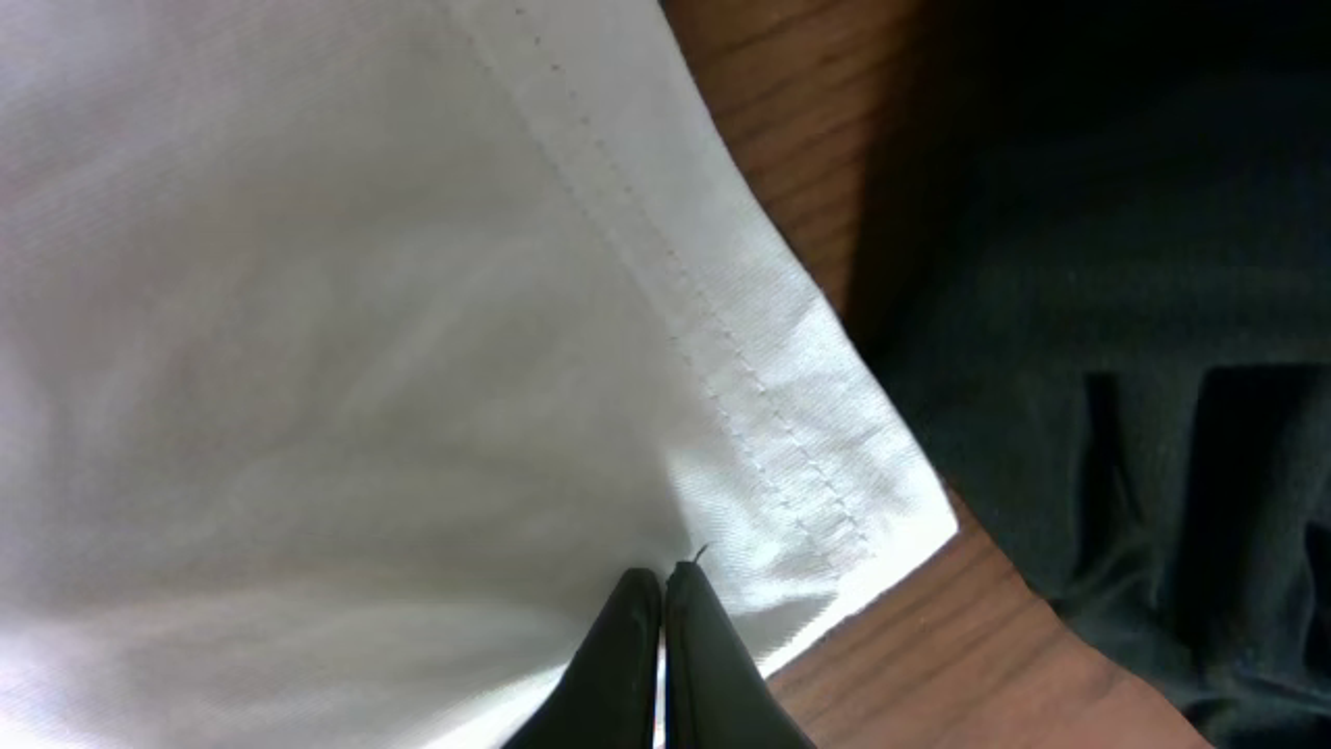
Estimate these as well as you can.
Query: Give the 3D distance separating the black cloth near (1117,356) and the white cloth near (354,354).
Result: 9.1 cm
